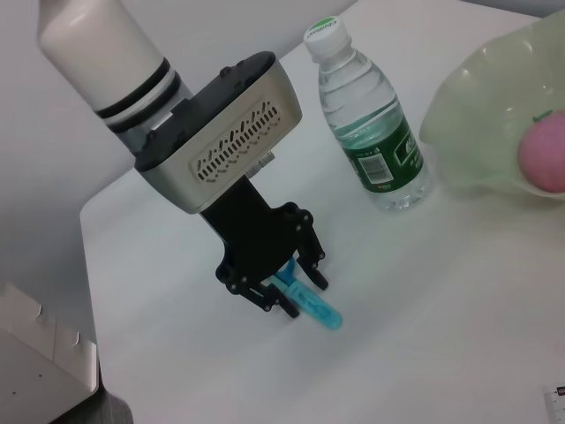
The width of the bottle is 5.9 cm.
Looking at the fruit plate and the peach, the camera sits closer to the peach.
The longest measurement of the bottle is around 17.8 cm.
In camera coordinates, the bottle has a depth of 42.5 cm.
